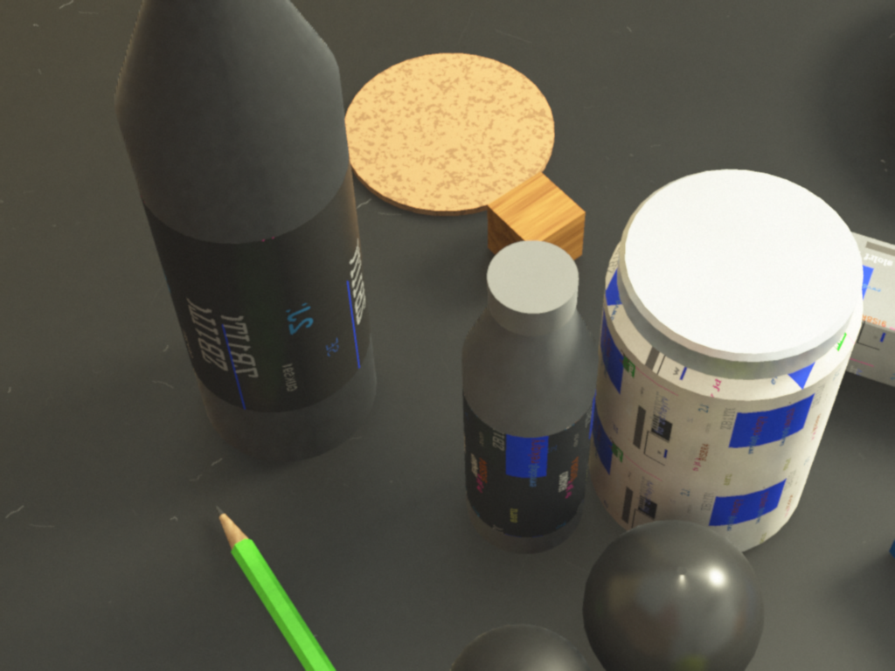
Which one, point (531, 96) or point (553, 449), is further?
point (531, 96)

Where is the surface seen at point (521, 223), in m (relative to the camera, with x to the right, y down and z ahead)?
(0.033, -0.050, 0.663)

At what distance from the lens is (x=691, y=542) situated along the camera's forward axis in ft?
1.757

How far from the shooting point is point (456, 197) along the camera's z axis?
707 millimetres

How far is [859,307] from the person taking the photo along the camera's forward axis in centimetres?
51.6

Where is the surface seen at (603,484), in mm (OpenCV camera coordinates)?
(63, 60, 598)

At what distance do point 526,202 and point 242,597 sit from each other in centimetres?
21.5

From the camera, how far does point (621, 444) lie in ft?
1.834

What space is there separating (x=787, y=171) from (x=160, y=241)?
327 millimetres

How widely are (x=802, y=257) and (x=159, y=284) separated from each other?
1.023 feet

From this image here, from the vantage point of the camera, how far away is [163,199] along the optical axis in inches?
19.70

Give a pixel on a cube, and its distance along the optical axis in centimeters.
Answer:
(536, 217), 66.4 centimeters

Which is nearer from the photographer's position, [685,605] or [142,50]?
[142,50]

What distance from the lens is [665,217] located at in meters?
0.517

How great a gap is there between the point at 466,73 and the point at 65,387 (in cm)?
25.5

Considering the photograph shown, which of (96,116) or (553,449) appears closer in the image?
(553,449)

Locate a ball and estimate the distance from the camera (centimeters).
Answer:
[673, 601], 52.1 centimeters

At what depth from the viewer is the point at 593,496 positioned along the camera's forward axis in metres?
0.619

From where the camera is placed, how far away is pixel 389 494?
2.040 feet
